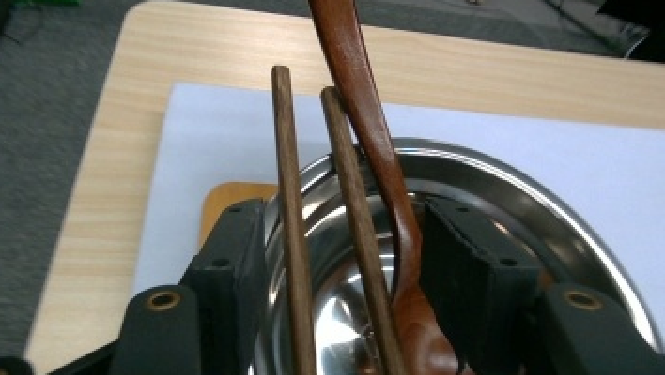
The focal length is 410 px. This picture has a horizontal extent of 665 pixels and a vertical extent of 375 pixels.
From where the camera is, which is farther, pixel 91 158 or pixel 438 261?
pixel 91 158

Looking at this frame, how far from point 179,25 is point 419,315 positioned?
23.9 centimetres

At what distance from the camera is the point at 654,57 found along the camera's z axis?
4.371ft

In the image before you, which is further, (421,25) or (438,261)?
(421,25)

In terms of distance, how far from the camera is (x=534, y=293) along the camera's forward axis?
0.07m

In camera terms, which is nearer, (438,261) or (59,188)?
(438,261)

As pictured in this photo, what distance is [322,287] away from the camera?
0.15 metres

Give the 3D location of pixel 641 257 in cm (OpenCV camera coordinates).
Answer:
(15.9, 3.7, 21.6)

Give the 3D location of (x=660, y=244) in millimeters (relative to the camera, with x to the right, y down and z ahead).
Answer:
(174, 31, 224)

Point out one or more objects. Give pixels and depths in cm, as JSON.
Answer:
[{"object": "bowl", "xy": [536, 209], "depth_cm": 15.5}]

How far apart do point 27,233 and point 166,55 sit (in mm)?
750

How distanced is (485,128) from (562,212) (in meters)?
0.10

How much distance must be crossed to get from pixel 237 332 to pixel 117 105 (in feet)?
0.63

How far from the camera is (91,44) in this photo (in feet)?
3.52

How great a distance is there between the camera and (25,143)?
2.872ft

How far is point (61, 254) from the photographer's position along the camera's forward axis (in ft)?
0.56

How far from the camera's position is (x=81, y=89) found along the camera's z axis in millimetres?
988

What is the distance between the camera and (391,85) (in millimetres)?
276
